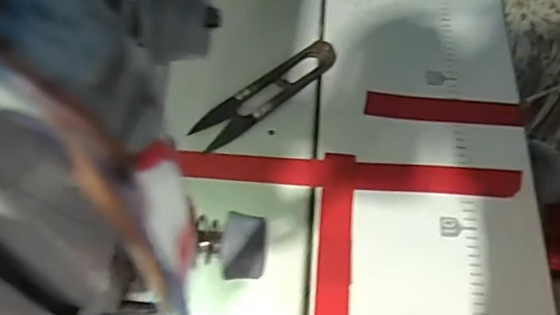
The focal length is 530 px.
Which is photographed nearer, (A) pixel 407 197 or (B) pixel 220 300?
(B) pixel 220 300

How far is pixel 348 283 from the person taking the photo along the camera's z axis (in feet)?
0.85

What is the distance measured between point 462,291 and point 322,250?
0.234 ft

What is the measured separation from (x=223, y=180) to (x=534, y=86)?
0.63 m

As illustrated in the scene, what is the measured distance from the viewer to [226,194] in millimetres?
279

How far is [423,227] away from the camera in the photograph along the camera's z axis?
0.28 metres

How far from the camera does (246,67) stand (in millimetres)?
405

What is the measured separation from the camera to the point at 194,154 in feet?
0.95

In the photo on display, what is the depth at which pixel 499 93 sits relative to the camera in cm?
31.7

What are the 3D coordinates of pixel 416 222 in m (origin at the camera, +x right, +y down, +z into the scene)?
(0.071, 0.034, 0.276)

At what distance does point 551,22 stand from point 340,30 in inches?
21.50

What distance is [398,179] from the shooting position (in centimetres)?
28.7

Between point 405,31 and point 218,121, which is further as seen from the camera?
point 405,31

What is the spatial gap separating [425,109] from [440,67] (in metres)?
0.04

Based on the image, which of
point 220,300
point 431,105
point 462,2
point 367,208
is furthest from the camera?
point 462,2

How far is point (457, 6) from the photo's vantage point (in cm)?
35.4

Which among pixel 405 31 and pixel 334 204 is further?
pixel 405 31

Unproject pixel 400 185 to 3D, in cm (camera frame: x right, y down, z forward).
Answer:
(6.5, 1.5, 28.5)

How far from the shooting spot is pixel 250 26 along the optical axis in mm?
387

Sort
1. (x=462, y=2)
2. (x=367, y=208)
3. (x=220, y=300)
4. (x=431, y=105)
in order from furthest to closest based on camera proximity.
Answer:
(x=462, y=2)
(x=431, y=105)
(x=367, y=208)
(x=220, y=300)

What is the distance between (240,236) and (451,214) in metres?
0.18

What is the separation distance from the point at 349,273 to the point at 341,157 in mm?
67

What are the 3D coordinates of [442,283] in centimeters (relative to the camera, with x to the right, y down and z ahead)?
(8.1, 6.2, 26.1)
